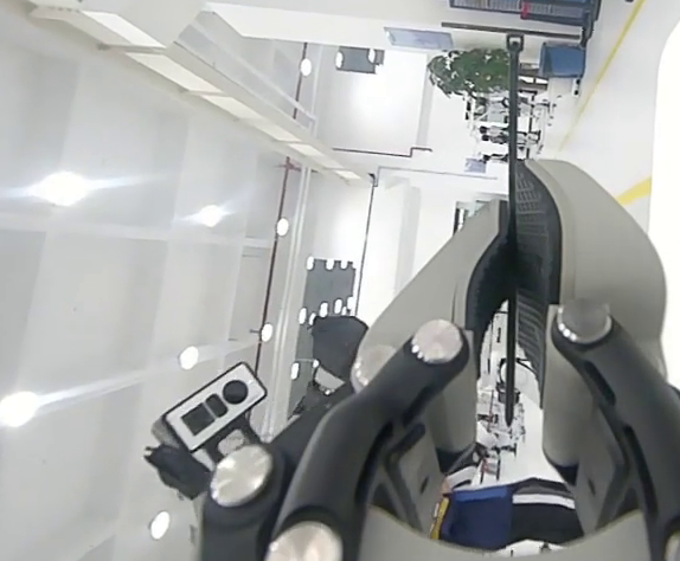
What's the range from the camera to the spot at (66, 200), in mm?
Roughly 5451mm.

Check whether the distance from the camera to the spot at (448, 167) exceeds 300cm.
Yes.

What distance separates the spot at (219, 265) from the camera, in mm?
Roughly 7095mm.

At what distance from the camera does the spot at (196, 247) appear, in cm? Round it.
Roughly 680cm.

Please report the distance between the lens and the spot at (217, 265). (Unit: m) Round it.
Roughly 7.07m.

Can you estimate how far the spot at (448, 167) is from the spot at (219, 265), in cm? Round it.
Roughly 326cm.

